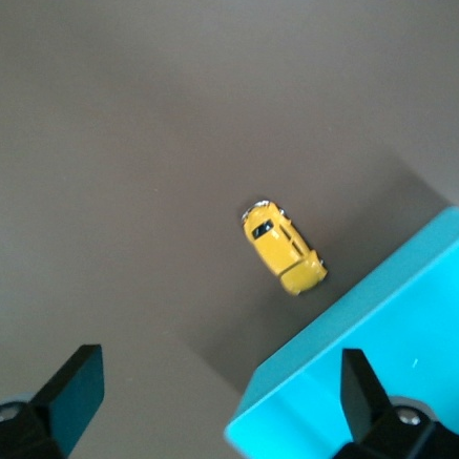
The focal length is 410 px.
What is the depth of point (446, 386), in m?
0.445
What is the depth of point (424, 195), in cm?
40.7
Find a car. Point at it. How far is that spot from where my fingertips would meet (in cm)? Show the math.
Where the fingertips would meet: pixel (225, 356), depth ≈ 16.4 cm
Car: pixel (283, 247), depth ≈ 41.5 cm
Ahead = object depth − fingertip depth = 41.5 − 16.4 = 25.1 cm
Right of the fingertips ≈ 4.2 cm
Down from the fingertips ≈ -2.0 cm
Straight-line distance = √(ahead² + right² + down²) = √(25.1² + 4.2² + (-2.0)²) = 25.5 cm
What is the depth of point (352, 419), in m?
0.130
